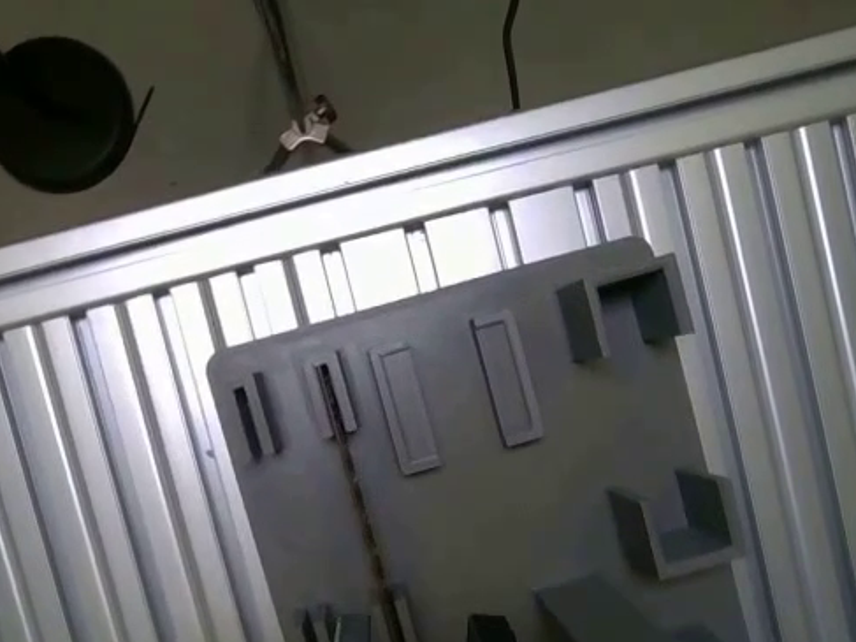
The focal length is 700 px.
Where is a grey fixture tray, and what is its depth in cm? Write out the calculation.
Pixel: (515, 414)
Edges: (267, 579), (702, 457)
Apparent size = sqrt((702 - 267)^2 + (579 - 457)^2) = 452 px
True size ≈ 20.4 cm
Depth = focal length * true size / apparent size = 700 * 20.4 / 452 = 31.6 cm
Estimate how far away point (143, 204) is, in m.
1.10
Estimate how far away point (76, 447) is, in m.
0.32
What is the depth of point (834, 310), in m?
0.32
